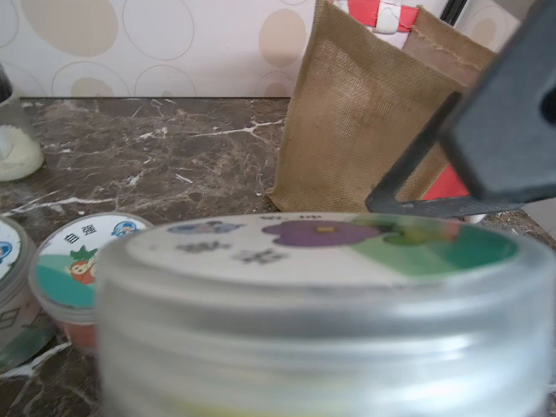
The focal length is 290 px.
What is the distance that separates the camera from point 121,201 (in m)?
0.383

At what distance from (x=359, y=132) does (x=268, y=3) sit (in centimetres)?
39.1

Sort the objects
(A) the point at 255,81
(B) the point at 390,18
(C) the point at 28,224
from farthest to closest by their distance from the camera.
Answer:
(A) the point at 255,81, (B) the point at 390,18, (C) the point at 28,224

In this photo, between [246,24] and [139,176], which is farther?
[246,24]

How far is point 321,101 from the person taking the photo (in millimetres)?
300

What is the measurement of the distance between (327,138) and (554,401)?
0.404m

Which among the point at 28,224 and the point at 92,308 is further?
the point at 28,224

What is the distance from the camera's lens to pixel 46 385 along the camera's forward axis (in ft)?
0.849

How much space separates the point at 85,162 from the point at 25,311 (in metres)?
0.221

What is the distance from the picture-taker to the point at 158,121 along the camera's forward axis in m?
0.492

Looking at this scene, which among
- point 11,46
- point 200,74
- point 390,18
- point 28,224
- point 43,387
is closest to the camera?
point 43,387

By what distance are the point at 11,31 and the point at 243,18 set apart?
0.325 m

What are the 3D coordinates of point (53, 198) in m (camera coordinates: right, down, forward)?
(-0.251, -0.011, 0.370)

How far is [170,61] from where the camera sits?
21.40 inches

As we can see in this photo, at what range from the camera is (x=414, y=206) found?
0.138m

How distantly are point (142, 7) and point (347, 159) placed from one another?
0.411 m

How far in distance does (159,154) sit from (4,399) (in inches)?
11.32

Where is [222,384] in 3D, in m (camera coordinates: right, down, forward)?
(-0.010, 0.031, 0.057)

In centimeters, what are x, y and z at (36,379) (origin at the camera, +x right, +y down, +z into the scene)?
(-18.9, 12.7, 26.0)

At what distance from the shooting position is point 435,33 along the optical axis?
0.367 m

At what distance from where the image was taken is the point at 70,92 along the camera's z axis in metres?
0.517

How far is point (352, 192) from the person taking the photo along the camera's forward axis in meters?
0.303

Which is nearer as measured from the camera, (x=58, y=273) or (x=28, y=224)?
(x=58, y=273)
